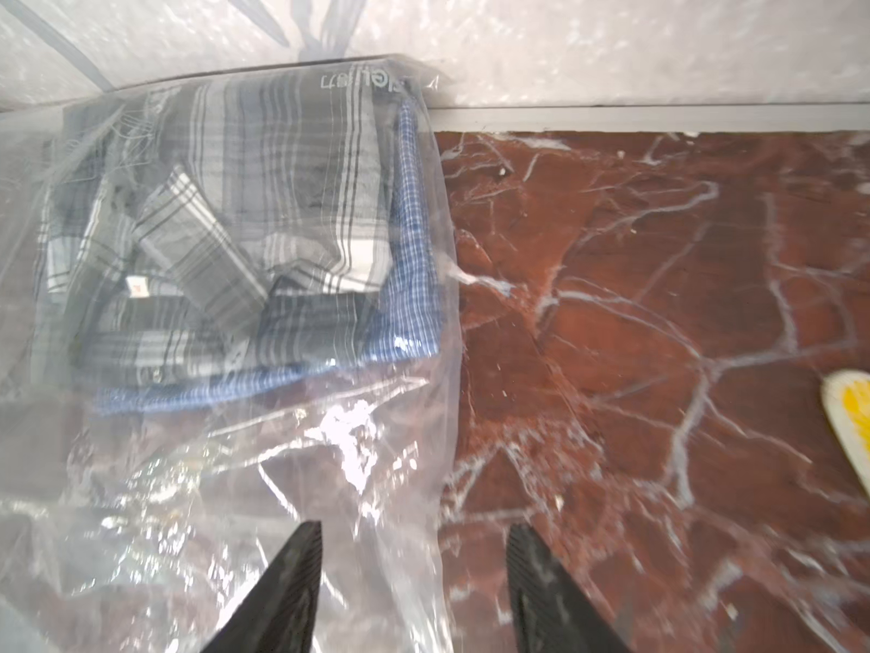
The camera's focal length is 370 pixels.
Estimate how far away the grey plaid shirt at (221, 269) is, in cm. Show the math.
Actual size ≈ 21.9 cm
Edge pixels: (204, 80), (231, 372)
Size in the image = √((231 − 204)² + (372 − 80)²) = 293 px
Depth = focal length × actual size ÷ size in the image = 370 × 21.9 ÷ 293 = 27.7 cm
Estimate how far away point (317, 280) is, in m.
0.24
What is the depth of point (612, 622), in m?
0.22
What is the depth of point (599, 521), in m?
0.23
